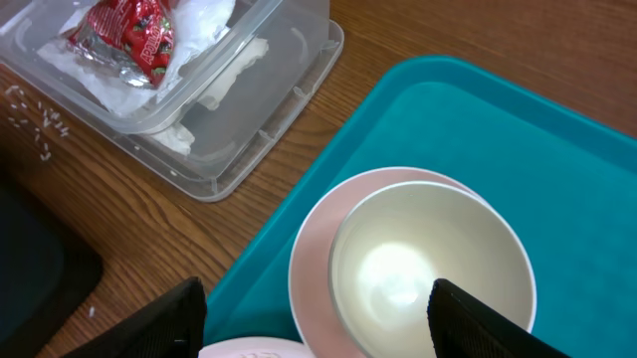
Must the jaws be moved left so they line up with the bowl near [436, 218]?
no
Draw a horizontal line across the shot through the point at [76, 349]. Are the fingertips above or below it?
The fingertips appear above the point at [76, 349] in the shot.
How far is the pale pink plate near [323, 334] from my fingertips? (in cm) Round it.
That's about 8 centimeters.
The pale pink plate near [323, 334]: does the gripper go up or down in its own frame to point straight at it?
It's down in the gripper's frame.
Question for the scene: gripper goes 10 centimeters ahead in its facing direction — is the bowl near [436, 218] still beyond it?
no
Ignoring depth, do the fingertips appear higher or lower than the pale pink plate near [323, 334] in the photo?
In the photo, the fingertips appear higher than the pale pink plate near [323, 334].
